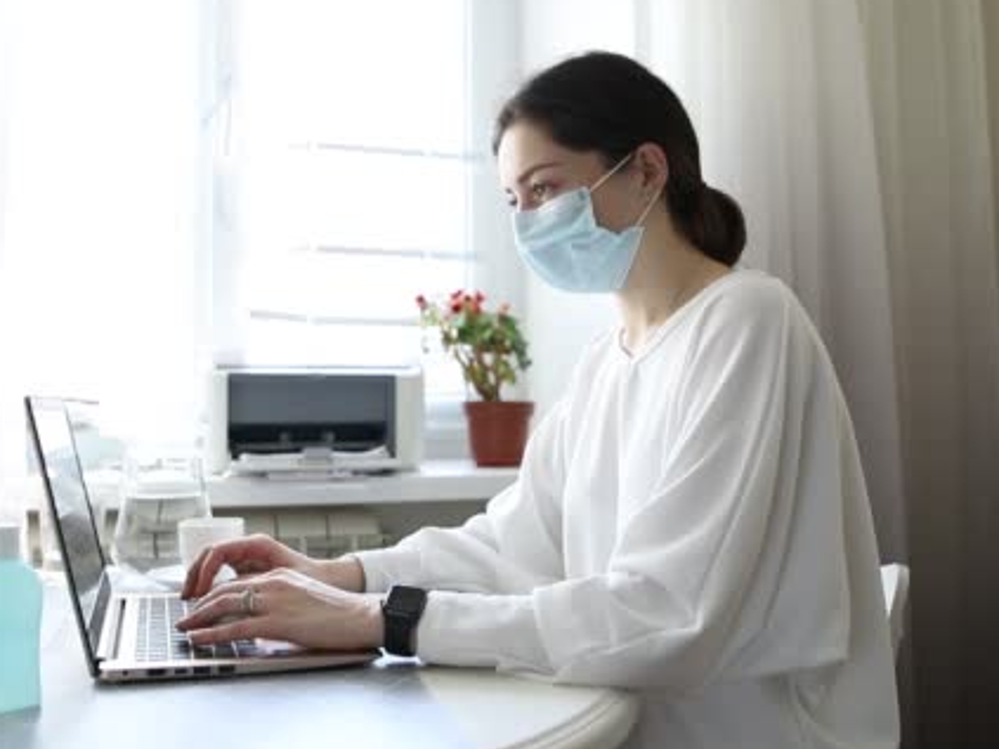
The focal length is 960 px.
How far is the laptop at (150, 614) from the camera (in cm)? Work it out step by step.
Opposite edges: (25, 396), (330, 668)
Real span: about 38.1 cm
Span in pixels = sqrt((330 - 25)^2 + (668 - 396)^2) = 409 px
Depth = focal length * real span / span in pixels = 960 * 38.1 / 409 = 89.4 cm
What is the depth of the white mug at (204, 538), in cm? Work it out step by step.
Opposite edges: (178, 553), (242, 518)
Real span: about 9.3 cm
Span in pixels = sqrt((242 - 178)^2 + (553 - 518)^2) = 73 px
Depth = focal length * real span / span in pixels = 960 * 9.3 / 73 = 122.3 cm
